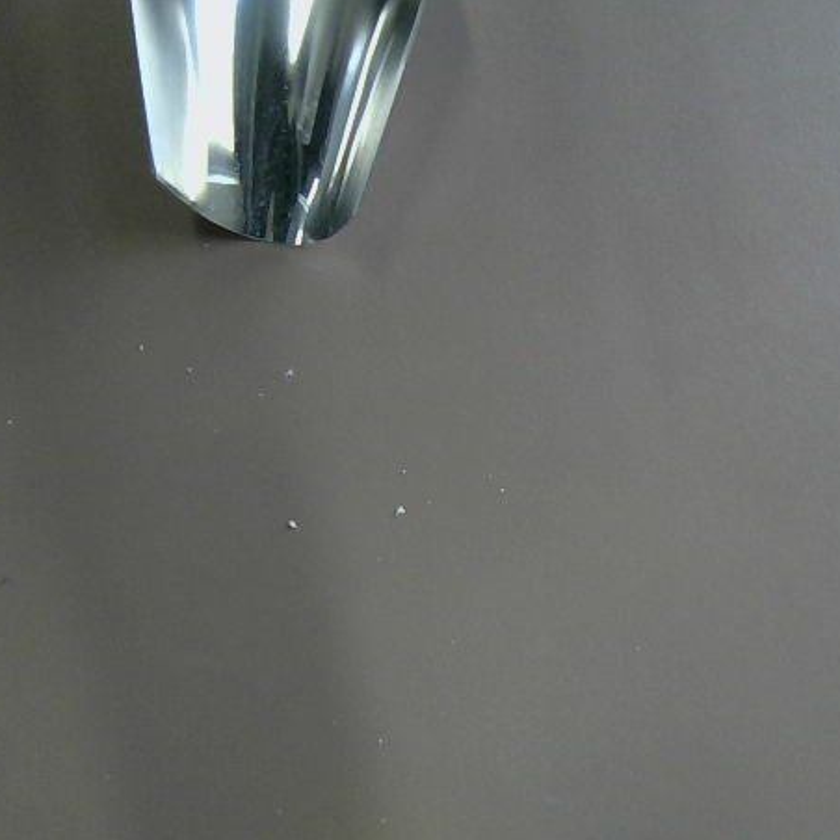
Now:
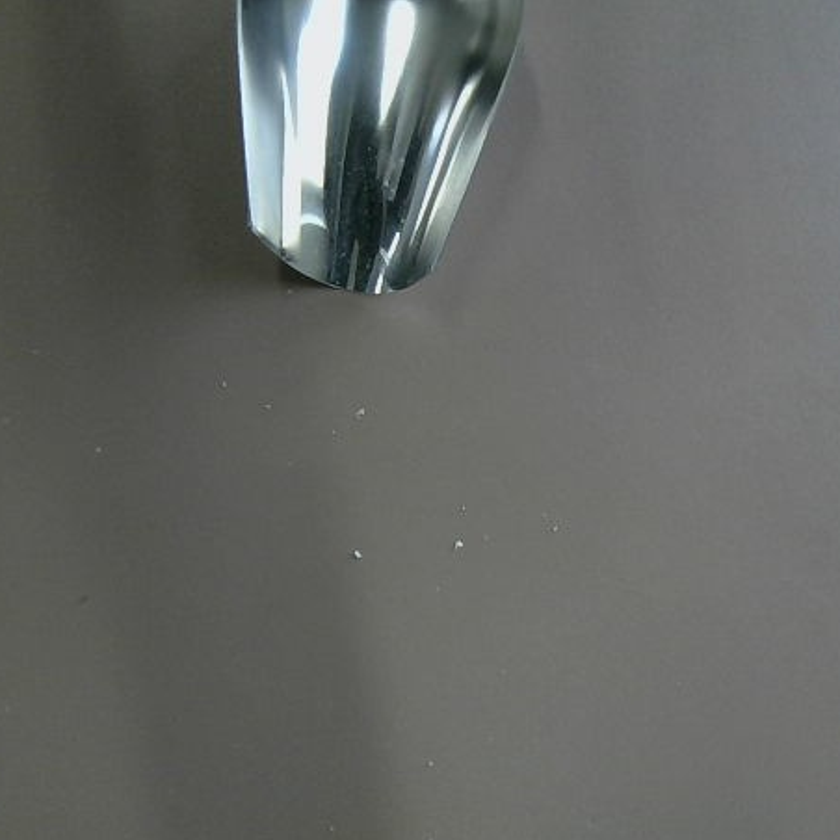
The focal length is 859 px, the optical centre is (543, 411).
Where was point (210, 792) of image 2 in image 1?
[151, 776]
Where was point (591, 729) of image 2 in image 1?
[548, 698]
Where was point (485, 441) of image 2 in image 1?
[424, 400]
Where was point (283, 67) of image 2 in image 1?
[181, 3]
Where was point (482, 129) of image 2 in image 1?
[400, 61]
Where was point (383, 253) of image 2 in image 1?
[302, 201]
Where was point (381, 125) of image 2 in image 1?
[292, 63]
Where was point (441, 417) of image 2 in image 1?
[375, 376]
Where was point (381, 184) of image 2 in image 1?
[295, 129]
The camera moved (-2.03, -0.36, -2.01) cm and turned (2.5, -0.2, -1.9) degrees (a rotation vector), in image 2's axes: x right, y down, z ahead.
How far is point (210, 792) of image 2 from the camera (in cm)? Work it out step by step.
Match in image 1: (151, 776)
Lens distortion: small
With the camera's turn undone = (151, 776) rotated by (-2.5, 0.2, 1.9) degrees = (134, 807)
Disparity in x = 134 - 210 = -76 px
Pixels from centre = 134 - 543 = -409 px
Depth = (focal length × move right - pixels from centre × move ahead) / disparity = (859 × (-2.03) - (-409) × (-2.01)) / (-76) = (-1743.77 - 822.09) / (-76) = -2565.86 / (-76) = 33.8 cm
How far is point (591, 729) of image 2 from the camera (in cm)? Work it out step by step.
Match in image 1: (548, 698)
Lens distortion: small
With the camera's turn undone = (548, 698) rotated by (-2.5, 0.2, 1.9) degrees = (541, 740)
Disparity in x = 541 - 591 = -50 px
Pixels from centre = 541 - 543 = -2 px
Depth = (focal length × move right - pixels from centre × move ahead) / disparity = (859 × (-2.03) - (-2) × (-2.01)) / (-50) = (-1743.77 - 4.02) / (-50) = -1747.79 / (-50) = 35.0 cm
